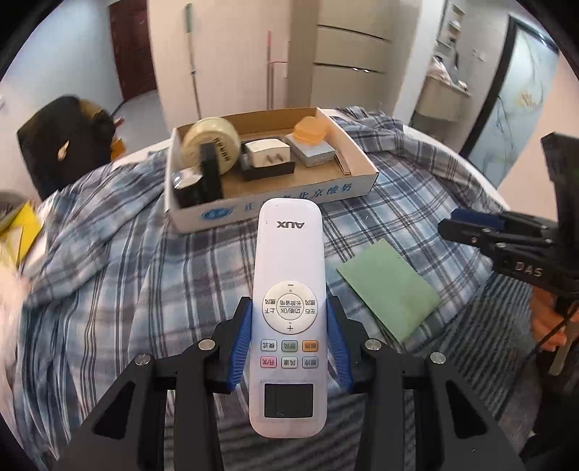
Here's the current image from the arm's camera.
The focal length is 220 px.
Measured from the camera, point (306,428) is 83 mm away.
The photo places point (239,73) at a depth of 1174 mm.
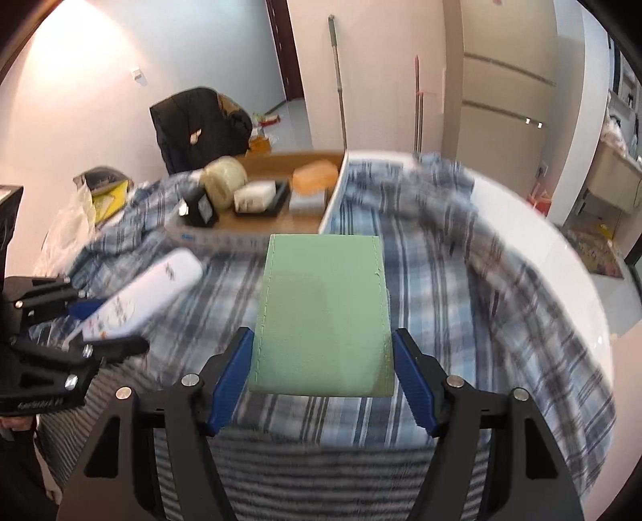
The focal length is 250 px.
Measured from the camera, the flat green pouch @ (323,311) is 125 mm away.
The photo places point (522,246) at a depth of 250 mm.
